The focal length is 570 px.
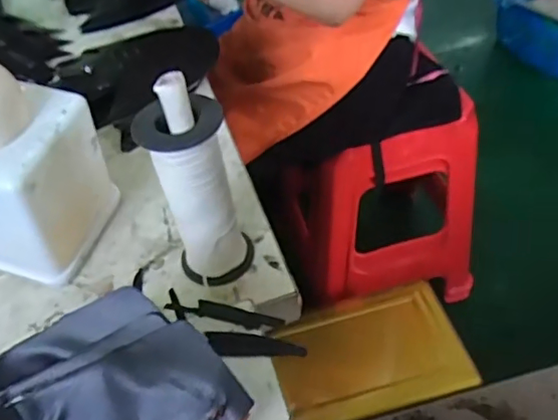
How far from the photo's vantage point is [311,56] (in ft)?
2.559

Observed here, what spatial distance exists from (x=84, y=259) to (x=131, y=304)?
7.56 inches

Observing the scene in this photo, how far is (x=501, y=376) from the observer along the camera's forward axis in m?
1.311

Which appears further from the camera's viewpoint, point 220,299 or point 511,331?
point 511,331

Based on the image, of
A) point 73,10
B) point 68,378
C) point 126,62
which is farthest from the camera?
point 73,10

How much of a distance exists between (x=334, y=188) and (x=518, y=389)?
440 millimetres

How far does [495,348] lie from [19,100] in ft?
3.902

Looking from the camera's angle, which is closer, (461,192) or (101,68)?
(101,68)

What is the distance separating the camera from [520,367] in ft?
4.264

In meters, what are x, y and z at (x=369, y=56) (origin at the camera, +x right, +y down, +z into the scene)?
(0.130, -0.219, 0.816)

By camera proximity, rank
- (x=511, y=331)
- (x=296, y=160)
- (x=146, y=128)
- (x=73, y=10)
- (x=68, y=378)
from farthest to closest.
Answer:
(x=511, y=331) > (x=296, y=160) > (x=73, y=10) > (x=146, y=128) > (x=68, y=378)

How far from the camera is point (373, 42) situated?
2.648 ft

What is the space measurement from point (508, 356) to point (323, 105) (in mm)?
816

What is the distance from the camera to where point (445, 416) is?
85.9 centimetres

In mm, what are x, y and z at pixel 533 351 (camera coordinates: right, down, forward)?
(579, 321, 1302)

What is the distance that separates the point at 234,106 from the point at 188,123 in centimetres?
53.2

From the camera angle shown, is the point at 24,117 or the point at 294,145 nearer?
the point at 24,117

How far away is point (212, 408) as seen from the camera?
0.288 m

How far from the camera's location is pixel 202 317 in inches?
15.39

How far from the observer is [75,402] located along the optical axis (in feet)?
0.997

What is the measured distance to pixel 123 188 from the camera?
0.539 m

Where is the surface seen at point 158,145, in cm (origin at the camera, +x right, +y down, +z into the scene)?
(-7.6, -4.1, 35.8)

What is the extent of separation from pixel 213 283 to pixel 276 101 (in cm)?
45.4
